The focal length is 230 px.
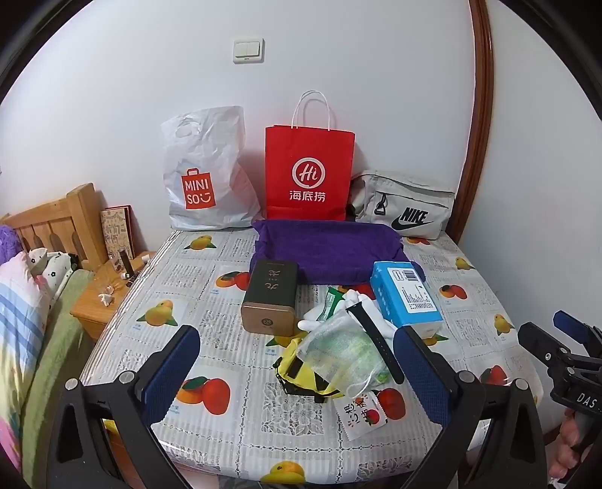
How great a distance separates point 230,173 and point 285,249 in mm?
224

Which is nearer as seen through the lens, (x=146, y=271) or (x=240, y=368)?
(x=240, y=368)

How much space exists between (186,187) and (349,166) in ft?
1.380

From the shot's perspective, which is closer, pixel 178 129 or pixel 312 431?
pixel 312 431

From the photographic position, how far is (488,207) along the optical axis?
59.7 centimetres

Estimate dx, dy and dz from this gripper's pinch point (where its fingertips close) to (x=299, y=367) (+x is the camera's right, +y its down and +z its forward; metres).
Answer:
(0.003, 0.110, 0.163)

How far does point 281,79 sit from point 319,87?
0.113 meters

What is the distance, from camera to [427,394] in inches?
2.69

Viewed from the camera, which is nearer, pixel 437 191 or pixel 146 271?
pixel 146 271

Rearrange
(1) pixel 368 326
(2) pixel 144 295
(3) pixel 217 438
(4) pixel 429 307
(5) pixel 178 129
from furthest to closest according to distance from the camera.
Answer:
(5) pixel 178 129 > (2) pixel 144 295 > (4) pixel 429 307 > (1) pixel 368 326 > (3) pixel 217 438

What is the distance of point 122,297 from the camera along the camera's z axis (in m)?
0.594

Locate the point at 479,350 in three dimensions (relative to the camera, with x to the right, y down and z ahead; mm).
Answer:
(357, 174, 323)

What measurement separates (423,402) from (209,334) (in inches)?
13.45

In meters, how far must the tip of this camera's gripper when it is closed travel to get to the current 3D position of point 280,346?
0.236

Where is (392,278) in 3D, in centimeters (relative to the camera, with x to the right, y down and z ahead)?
(17.5, 3.2, 39.9)

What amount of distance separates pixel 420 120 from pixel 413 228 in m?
0.372

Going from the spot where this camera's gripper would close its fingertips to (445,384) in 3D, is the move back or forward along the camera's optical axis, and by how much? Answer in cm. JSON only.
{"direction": "back", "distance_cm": 7.0}

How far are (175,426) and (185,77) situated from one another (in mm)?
842

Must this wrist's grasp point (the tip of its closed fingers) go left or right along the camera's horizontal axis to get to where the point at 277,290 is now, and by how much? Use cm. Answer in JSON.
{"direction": "left", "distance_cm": 3.1}

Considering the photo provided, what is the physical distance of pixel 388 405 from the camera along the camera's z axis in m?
0.263

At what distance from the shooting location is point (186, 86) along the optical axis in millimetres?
495

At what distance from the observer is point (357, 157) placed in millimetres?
662

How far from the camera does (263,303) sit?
0.332m

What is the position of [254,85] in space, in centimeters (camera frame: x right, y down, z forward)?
(-12.4, -50.9, 52.1)

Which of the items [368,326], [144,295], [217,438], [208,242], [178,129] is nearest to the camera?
[217,438]

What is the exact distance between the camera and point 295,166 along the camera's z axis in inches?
22.13

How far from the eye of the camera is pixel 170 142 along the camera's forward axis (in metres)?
0.449
